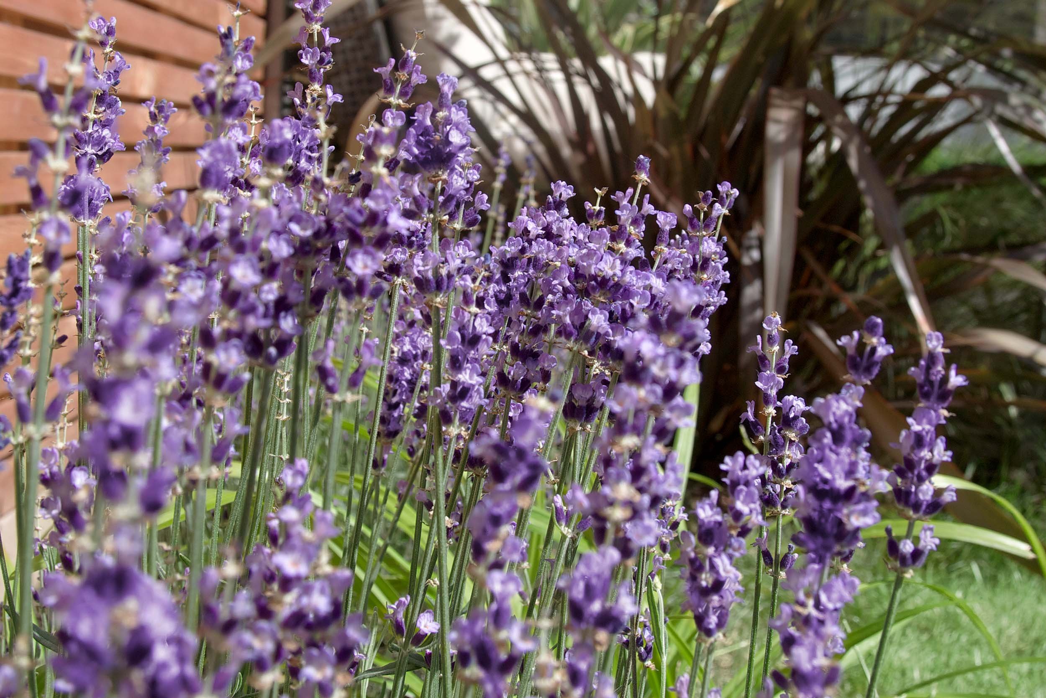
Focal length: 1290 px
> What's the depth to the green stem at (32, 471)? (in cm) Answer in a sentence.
The green stem at (32, 471) appears at a camera distance of 28.9cm.
